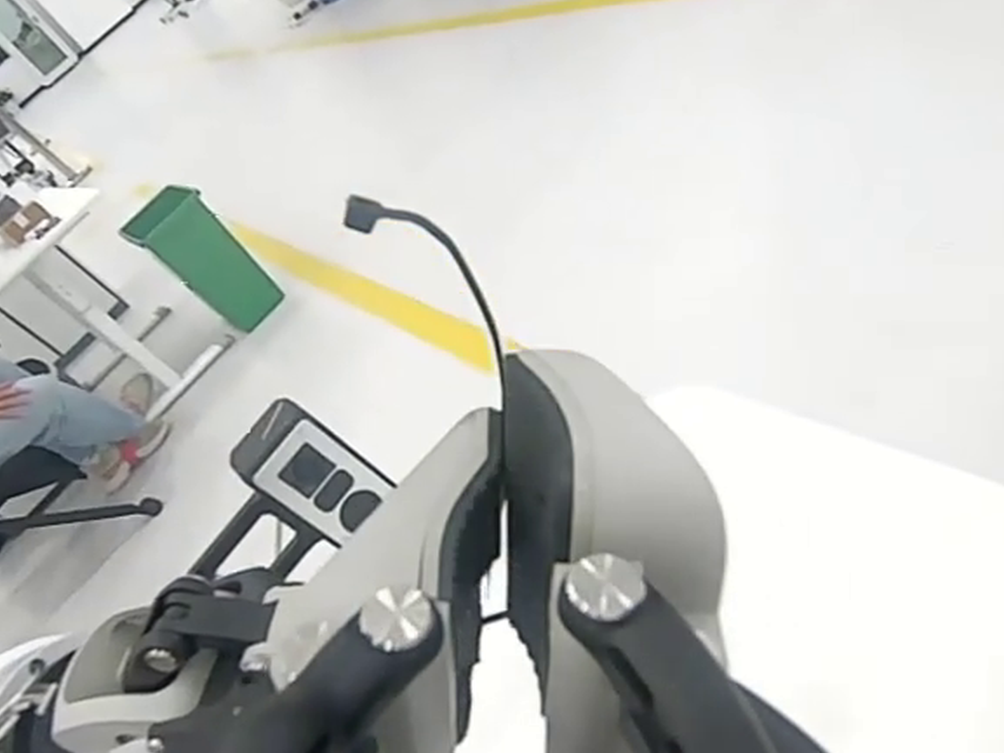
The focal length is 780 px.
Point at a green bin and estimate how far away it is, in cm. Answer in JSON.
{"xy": [195, 247], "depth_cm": 243.7}
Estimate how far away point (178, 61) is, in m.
5.716
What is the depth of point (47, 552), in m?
2.374
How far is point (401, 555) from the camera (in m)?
0.096
